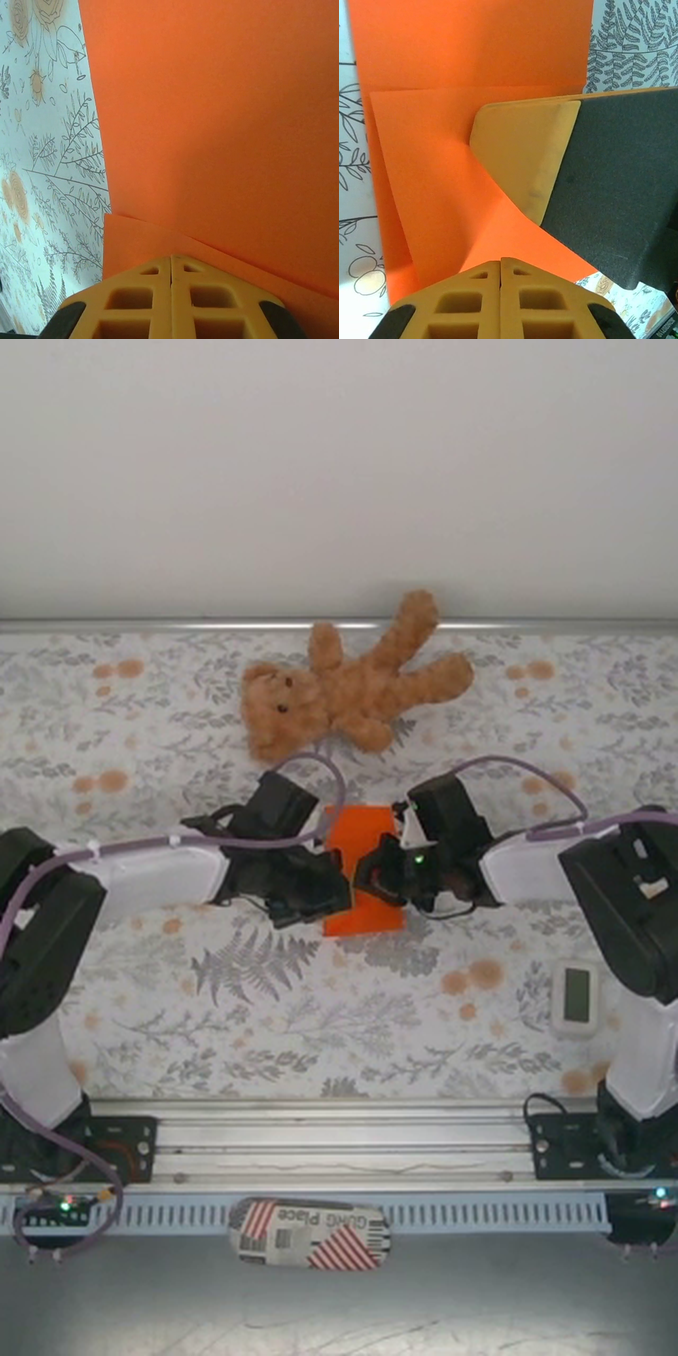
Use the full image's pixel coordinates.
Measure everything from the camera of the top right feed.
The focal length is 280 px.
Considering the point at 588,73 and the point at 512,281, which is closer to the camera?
the point at 512,281

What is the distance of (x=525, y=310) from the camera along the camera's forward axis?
0.200ft

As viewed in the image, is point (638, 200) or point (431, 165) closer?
point (638, 200)

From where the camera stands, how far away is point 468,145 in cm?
10.1

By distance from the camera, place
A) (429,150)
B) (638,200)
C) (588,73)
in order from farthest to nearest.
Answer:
(588,73) > (429,150) > (638,200)

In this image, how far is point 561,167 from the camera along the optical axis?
0.242 feet

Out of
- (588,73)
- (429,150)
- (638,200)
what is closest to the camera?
(638,200)

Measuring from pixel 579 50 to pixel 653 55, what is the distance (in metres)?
0.07

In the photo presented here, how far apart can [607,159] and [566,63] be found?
2.63 inches

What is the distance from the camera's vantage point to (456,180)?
102mm

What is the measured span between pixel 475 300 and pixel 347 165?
5.2cm

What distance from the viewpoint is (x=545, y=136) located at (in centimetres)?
7.3

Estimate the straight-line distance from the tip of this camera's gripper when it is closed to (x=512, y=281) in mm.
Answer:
20

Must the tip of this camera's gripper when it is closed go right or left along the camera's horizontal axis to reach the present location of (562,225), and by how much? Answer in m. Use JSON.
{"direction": "right", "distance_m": 0.018}

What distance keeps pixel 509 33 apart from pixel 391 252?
8.8 cm

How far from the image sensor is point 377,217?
88mm

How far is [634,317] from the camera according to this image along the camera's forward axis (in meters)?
0.29

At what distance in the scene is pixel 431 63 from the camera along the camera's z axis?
8.5 centimetres

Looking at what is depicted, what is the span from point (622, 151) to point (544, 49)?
0.203ft

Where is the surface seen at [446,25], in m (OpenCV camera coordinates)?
(-0.019, -0.044, 0.084)

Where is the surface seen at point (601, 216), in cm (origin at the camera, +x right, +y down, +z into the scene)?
(2.4, 1.2, 7.4)

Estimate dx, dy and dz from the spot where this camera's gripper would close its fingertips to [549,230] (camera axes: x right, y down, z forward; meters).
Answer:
(0.014, -0.018, -0.015)

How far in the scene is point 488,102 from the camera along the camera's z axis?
4.00 inches

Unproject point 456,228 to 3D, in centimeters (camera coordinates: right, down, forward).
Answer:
(-2.1, 2.3, 10.8)

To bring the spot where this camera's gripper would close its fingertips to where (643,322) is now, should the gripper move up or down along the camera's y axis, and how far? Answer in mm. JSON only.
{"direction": "down", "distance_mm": 136}

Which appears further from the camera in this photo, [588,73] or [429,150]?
[588,73]

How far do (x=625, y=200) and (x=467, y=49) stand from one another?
0.07 metres
